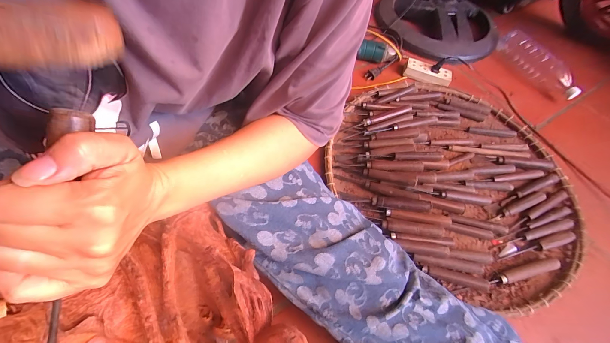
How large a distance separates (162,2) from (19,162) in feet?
0.806

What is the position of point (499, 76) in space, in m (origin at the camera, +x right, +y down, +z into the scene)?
(0.561, -0.276, 0.756)

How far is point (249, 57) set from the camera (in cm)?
21.9

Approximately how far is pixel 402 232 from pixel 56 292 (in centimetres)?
45.5

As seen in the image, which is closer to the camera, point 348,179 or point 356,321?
point 356,321

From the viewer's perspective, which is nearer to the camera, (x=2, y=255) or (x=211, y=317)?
(x=2, y=255)

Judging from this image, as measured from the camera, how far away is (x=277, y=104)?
0.922 feet

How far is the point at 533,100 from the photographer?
67.6 cm

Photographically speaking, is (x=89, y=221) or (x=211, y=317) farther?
(x=211, y=317)

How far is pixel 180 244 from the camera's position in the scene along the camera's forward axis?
249mm

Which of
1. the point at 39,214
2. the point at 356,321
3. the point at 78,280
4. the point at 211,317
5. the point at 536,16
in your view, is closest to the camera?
the point at 39,214

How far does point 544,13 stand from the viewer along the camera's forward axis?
35.67 inches

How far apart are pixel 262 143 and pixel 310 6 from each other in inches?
5.21

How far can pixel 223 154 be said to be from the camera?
9.95 inches

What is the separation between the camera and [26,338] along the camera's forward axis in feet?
0.606

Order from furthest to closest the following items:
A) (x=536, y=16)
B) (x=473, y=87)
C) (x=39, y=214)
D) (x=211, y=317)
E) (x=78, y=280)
(x=536, y=16) > (x=473, y=87) > (x=211, y=317) > (x=78, y=280) > (x=39, y=214)

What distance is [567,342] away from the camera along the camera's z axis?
1.346ft

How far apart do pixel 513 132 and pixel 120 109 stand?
0.765 metres

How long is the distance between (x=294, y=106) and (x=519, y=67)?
78.4cm

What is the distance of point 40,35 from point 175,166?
4.64 inches

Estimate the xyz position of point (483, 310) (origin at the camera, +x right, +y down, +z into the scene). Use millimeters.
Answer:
(271, 210, 396)

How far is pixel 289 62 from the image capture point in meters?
0.239

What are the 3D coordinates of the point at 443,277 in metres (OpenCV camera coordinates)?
(0.231, 0.177, 0.437)
